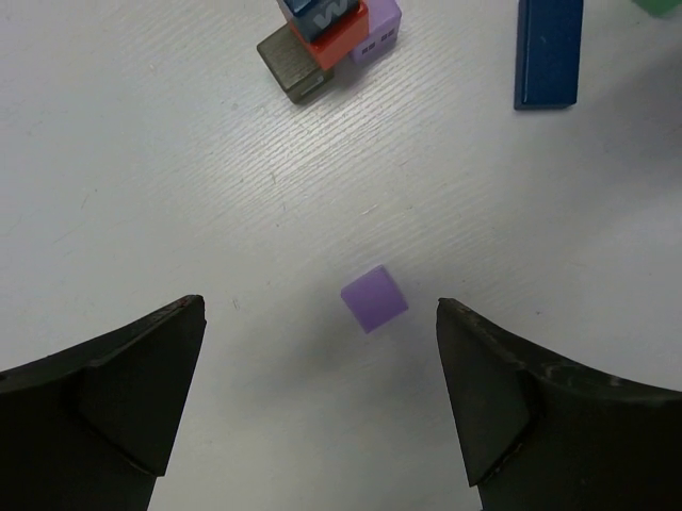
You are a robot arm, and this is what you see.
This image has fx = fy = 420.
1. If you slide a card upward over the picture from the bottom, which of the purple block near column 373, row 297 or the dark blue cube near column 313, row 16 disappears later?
the dark blue cube
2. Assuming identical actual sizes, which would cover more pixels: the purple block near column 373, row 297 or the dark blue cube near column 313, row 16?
the dark blue cube
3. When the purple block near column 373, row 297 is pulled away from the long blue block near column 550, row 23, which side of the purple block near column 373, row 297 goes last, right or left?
right
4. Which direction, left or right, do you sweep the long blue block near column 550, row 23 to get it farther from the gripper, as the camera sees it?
right
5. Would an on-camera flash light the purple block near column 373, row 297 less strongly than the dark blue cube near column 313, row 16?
yes
